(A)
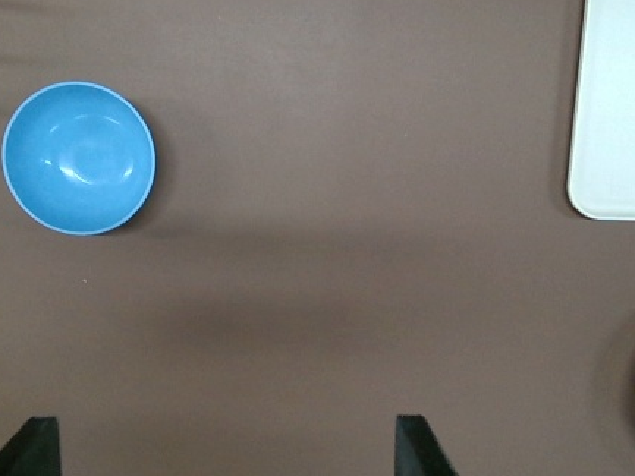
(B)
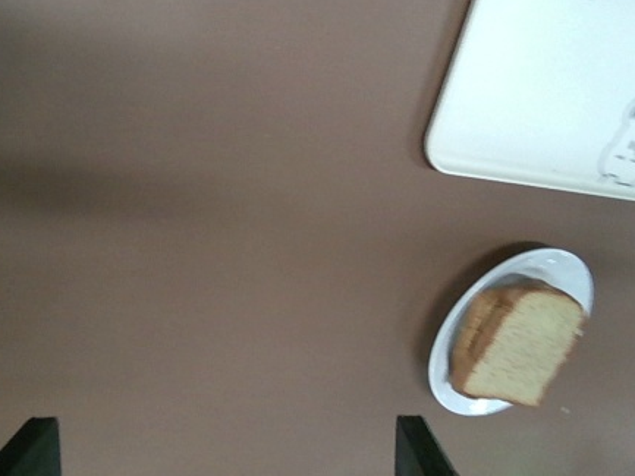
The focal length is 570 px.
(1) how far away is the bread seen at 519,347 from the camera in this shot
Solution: 62.6cm
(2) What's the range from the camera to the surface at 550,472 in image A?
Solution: 62.8cm
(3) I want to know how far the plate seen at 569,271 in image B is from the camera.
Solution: 66.1cm
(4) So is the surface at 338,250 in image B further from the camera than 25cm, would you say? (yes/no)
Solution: yes
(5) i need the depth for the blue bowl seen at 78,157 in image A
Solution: 51.3cm
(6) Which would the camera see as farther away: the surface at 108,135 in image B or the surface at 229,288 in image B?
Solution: the surface at 229,288 in image B
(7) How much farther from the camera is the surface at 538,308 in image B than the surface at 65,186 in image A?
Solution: 9.9cm
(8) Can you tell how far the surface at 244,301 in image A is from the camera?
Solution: 56.5cm
